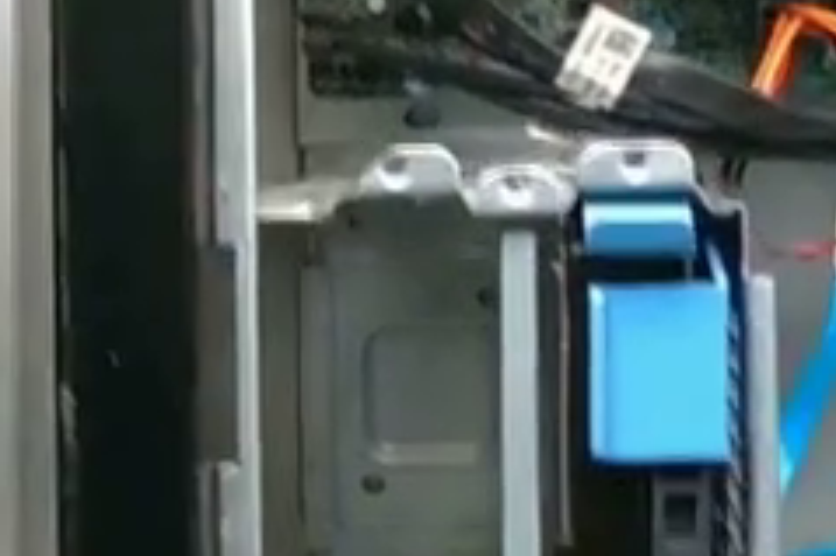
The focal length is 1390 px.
the blue bracket at pixel (662,316) span across: 2.2 cm
the blue bracket at pixel (662,316) overall length: 4.0 cm
the blue bracket at pixel (662,316) depth estimate: 20.9 cm
